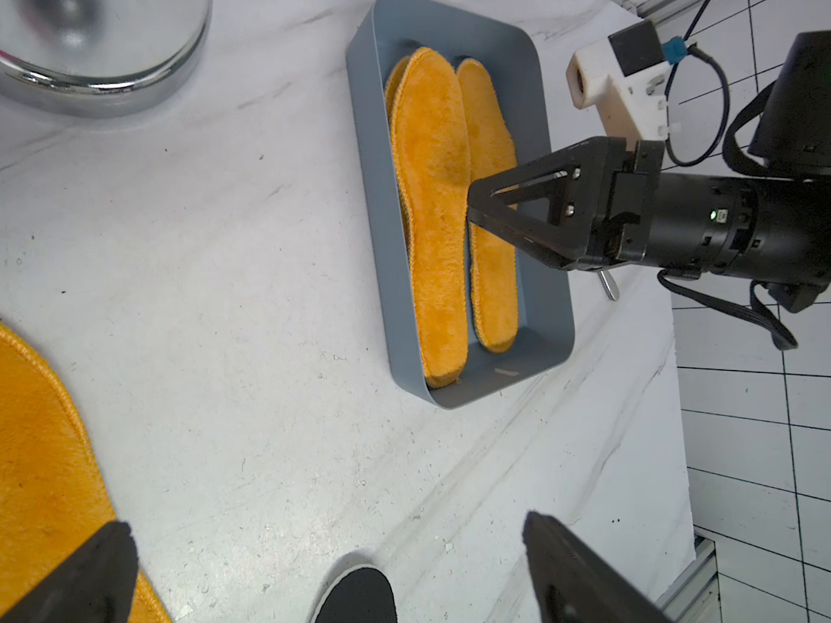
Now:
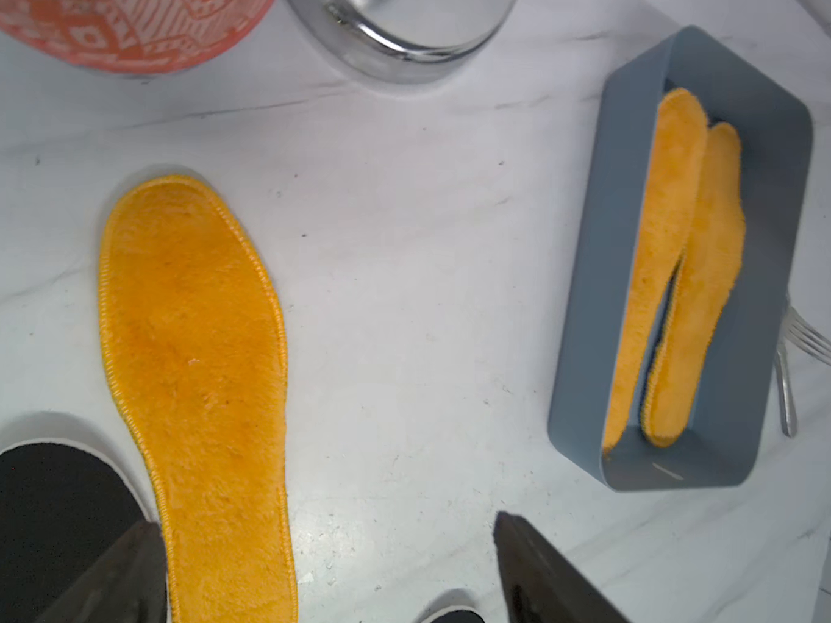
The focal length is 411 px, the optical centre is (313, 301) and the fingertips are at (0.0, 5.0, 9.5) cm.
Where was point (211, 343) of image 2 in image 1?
out of view
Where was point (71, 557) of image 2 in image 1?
out of view
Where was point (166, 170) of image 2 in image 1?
out of view
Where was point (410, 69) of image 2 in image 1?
[119, 100]
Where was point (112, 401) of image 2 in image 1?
out of view
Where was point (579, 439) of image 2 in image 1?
[413, 378]
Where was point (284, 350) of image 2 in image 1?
[74, 410]
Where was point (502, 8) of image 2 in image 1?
[200, 17]
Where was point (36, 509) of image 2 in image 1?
out of view
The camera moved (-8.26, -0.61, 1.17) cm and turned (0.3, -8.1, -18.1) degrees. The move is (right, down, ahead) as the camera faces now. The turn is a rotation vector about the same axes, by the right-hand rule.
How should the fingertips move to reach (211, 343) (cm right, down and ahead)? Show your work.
Match in image 1: out of view, so can't triangulate
Depth ≈ 19.0 cm
Right of the camera = (x - centre x) * depth / focal length = (211 - 313) * 19.0 / 411 = -4.7 cm
Down from the camera = (y - centre y) * depth / focal length = (343 - 301) * 19.0 / 411 = 1.9 cm
Offset = (right, down, depth) - fingertips = (-4.7, 1.9, 19.0) - (0.0, 5.0, 9.5) = (-4.7, -3.1, 9.5) cm
Between the fingers? no
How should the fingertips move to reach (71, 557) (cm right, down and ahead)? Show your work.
Match in image 1: out of view, so can't triangulate
Depth ≈ 17.4 cm
Right of the camera ≈ -10.3 cm
Down from the camera ≈ 10.2 cm
Offset = (right, down, depth) - fingertips = (-10.3, 10.2, 17.4) - (0.0, 5.0, 9.5) = (-10.3, 5.2, 7.9) cm
Between the fingers? no
